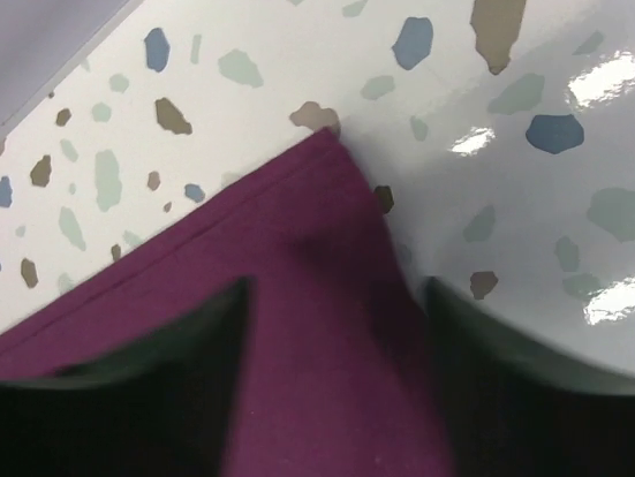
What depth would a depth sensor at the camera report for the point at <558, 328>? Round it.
15 cm

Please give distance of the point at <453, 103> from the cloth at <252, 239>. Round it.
9 cm

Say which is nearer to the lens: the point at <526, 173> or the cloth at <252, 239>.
the point at <526, 173>

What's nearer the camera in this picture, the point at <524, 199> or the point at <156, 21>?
the point at <524, 199>

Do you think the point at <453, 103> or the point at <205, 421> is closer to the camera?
the point at <205, 421>

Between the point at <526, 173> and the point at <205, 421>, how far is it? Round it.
12 cm

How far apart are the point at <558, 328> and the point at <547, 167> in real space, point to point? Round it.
6 cm

